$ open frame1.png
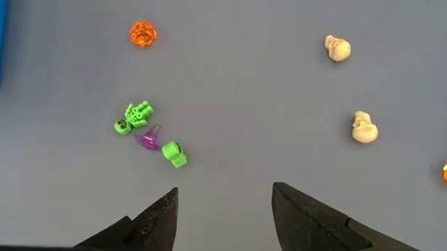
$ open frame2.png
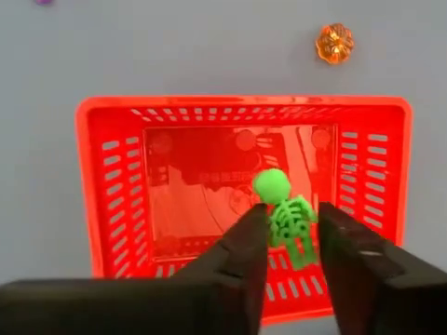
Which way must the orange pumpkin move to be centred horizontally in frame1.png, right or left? Right.
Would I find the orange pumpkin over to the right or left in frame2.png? Right.
